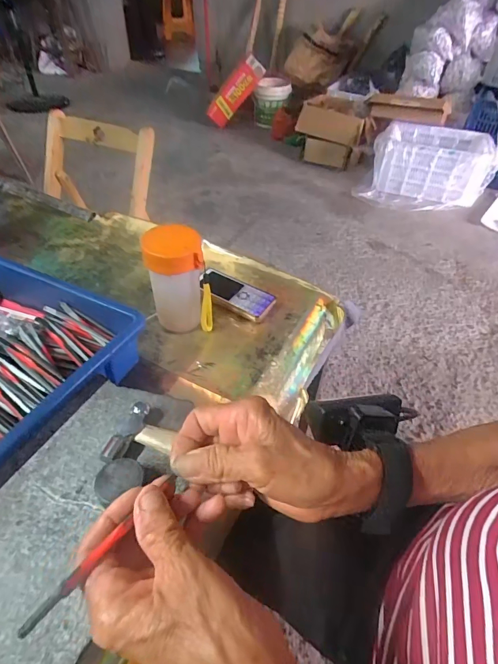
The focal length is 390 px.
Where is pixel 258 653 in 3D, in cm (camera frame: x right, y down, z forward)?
(0.4, 13.7, 16.7)

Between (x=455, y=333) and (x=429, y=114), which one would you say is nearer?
(x=455, y=333)

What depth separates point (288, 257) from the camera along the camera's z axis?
162.0 cm

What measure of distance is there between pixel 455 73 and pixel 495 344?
1.586m

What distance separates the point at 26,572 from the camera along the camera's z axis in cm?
27.9

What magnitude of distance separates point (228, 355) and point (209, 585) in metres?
0.344

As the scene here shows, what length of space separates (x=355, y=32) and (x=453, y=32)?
62.8 centimetres

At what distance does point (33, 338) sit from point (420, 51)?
95.19 inches

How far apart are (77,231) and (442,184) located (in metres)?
1.823

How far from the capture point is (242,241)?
1665 millimetres

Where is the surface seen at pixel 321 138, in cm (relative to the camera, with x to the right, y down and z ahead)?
(41.0, -109.8, 222.0)

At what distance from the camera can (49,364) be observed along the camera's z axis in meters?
0.414

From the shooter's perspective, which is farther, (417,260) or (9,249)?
(417,260)

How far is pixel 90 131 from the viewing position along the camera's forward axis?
1087mm

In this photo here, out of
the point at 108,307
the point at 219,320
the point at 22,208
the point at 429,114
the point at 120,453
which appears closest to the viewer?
the point at 120,453

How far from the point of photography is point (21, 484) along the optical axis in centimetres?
32.3

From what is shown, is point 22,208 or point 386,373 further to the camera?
point 386,373

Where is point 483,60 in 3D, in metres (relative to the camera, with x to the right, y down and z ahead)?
(1.150, -1.331, 1.920)

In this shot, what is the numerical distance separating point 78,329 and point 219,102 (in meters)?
2.413

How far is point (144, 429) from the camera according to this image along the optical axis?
1.152 ft

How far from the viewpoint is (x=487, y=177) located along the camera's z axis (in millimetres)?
1962

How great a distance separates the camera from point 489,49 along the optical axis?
190.4 centimetres

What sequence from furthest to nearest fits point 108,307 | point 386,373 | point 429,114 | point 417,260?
point 429,114 > point 417,260 > point 386,373 > point 108,307
